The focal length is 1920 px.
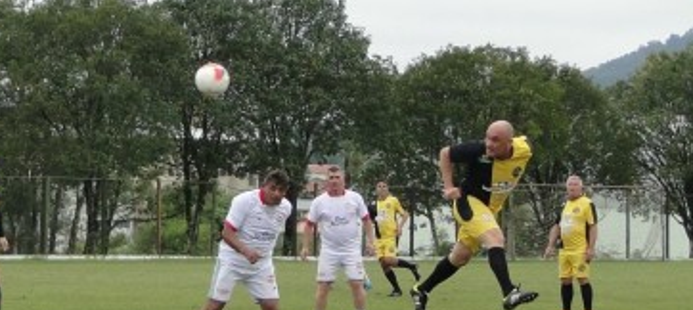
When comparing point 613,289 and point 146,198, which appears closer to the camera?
point 613,289

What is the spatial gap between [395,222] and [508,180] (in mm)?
16633

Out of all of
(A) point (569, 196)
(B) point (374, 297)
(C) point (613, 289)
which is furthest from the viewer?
(C) point (613, 289)

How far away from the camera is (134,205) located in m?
72.1

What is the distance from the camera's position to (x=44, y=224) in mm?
68430

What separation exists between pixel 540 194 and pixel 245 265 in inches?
2433

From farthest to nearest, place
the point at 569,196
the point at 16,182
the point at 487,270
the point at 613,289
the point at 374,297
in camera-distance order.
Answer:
1. the point at 16,182
2. the point at 487,270
3. the point at 613,289
4. the point at 374,297
5. the point at 569,196

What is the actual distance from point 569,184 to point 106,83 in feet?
149

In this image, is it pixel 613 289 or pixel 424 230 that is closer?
pixel 613 289

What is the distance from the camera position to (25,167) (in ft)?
240

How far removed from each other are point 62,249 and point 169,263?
798 cm

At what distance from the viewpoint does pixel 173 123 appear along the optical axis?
254 feet

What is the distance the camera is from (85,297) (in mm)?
35421

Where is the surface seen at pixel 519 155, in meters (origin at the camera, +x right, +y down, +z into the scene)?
(2.00, 0.01, 22.20)

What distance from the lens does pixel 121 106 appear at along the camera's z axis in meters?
73.8

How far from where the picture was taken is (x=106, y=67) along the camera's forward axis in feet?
244

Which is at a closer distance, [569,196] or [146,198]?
[569,196]

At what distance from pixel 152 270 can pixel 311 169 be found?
27175 millimetres

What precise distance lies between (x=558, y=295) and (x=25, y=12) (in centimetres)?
4263

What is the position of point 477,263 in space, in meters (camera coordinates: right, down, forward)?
(4.45, 3.67, 65.19)

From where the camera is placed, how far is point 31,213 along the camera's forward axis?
68048mm

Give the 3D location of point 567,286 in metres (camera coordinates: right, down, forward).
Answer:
(3.38, 2.00, 29.35)

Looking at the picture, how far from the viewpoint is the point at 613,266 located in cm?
6465
